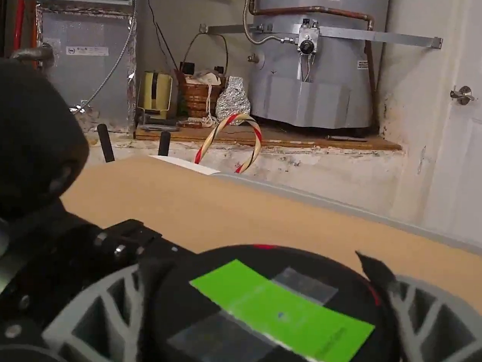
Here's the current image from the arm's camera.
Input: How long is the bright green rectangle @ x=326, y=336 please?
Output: Approx. 47 millimeters
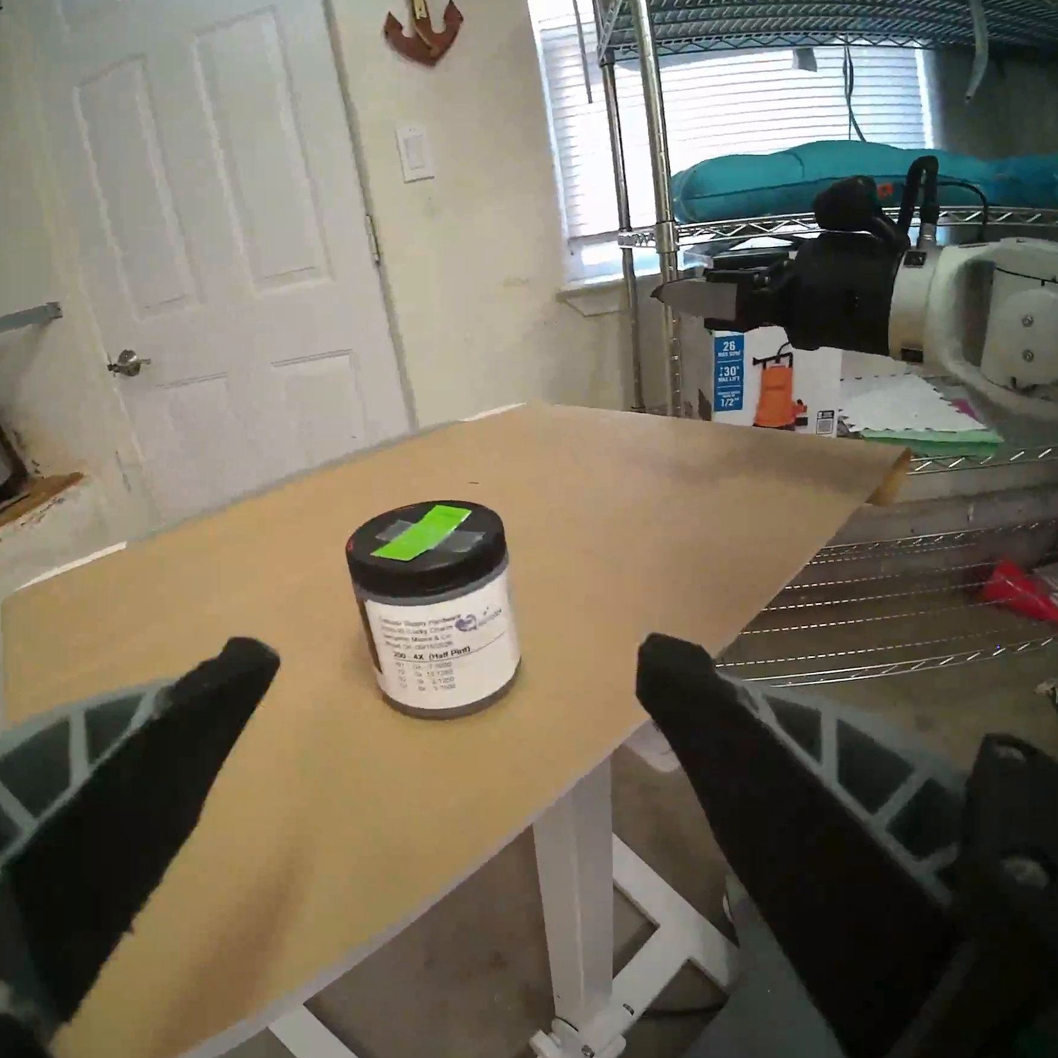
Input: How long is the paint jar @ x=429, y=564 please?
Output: Approx. 100 millimeters
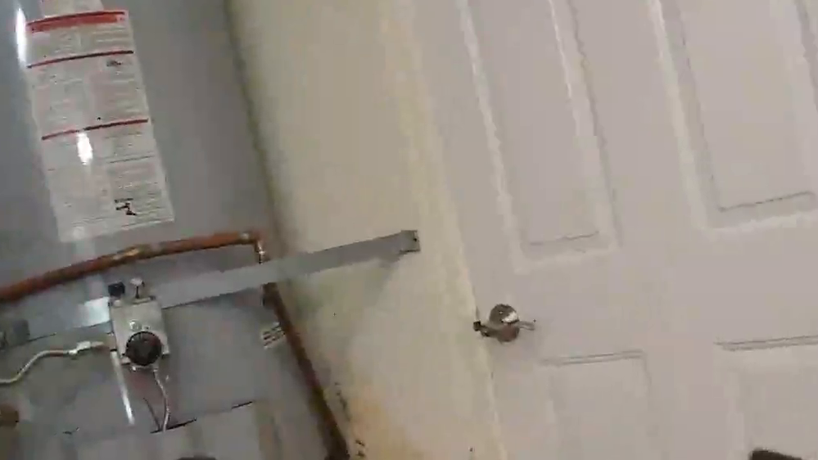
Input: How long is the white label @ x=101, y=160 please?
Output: Approx. 392 millimeters
